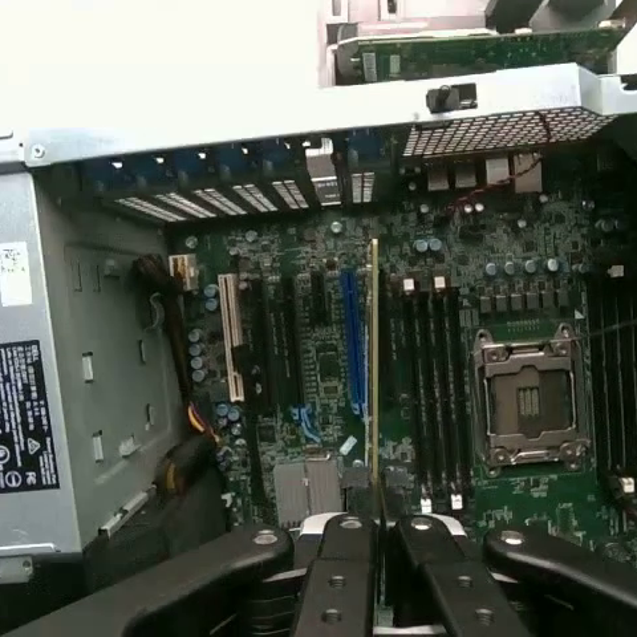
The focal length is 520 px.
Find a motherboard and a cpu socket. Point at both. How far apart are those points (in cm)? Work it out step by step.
Motherboard: pixel (429, 351), depth: about 35.7 cm
Cpu socket: pixel (528, 384), depth: about 35.5 cm
Offset across the image: about 7.1 cm
Depth offset = 35.7 - 35.5 = 0.2 cm
Straight-line distance = sqrt(offset across the image^2 + depth offset^2) = sqrt(7.1^2 + 0.2^2) = 7.1 cm
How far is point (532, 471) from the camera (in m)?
0.362
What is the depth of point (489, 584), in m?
0.082
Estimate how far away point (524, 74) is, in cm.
20.2
